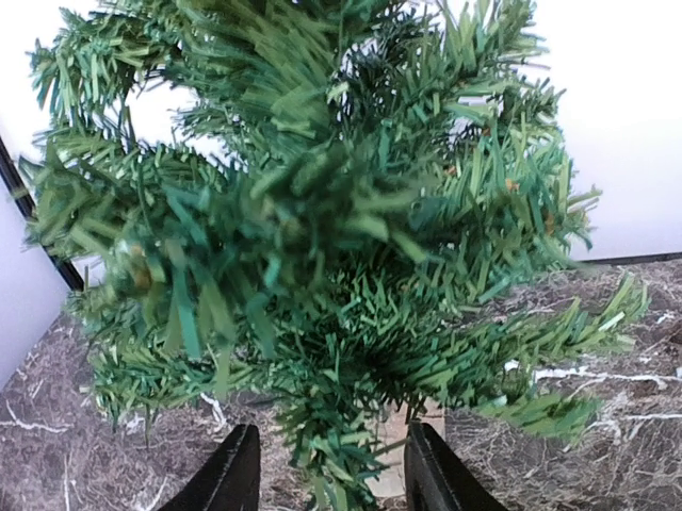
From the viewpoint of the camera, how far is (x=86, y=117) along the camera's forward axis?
94 mm

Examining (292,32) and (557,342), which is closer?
(292,32)

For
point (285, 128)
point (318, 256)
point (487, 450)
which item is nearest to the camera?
point (318, 256)

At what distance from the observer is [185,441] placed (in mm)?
325

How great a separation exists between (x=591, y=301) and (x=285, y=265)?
40.3 cm

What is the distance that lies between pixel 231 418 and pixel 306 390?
0.944 feet

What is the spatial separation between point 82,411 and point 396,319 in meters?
0.49

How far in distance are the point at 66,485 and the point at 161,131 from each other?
464 millimetres

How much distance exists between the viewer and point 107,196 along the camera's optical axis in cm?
6.3

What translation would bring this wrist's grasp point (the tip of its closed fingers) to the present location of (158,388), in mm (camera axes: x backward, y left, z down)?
(-33, 69, 0)

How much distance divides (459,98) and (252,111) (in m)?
0.06

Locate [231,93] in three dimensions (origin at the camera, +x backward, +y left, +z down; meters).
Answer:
(-0.083, 0.025, -0.041)

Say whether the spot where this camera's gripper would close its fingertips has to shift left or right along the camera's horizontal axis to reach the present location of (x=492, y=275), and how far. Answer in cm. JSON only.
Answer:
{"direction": "right", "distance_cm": 4.2}

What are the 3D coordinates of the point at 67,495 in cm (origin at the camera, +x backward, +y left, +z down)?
(-27.7, 30.0, 27.3)

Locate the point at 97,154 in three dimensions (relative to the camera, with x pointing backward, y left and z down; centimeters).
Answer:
(-9.9, 7.6, -3.3)

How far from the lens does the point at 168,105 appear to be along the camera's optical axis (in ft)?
1.33

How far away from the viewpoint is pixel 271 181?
56 mm

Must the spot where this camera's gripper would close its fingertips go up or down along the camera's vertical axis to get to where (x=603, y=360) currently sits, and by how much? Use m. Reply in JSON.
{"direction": "down", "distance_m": 0.047}

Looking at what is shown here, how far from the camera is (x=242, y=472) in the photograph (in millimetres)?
73

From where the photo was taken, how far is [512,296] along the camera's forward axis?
0.37 meters

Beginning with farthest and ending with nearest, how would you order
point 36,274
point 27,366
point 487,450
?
point 36,274 → point 27,366 → point 487,450

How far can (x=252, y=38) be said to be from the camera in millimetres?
69

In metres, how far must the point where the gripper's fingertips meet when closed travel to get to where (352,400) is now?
0.01

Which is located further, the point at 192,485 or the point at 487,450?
the point at 487,450

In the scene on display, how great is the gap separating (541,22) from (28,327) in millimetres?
969

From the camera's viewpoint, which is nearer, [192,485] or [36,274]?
[192,485]

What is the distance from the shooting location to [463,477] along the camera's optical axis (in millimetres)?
64
